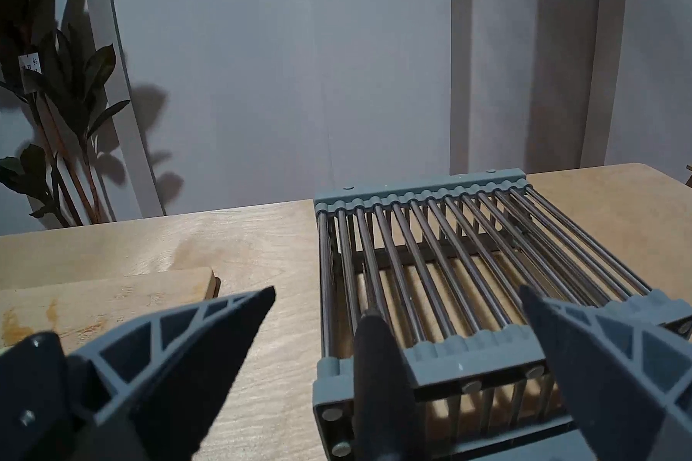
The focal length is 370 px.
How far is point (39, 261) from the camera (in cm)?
41.5
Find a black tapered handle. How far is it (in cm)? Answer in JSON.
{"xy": [385, 407], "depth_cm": 10.8}
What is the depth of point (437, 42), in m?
1.39
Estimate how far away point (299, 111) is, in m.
1.58
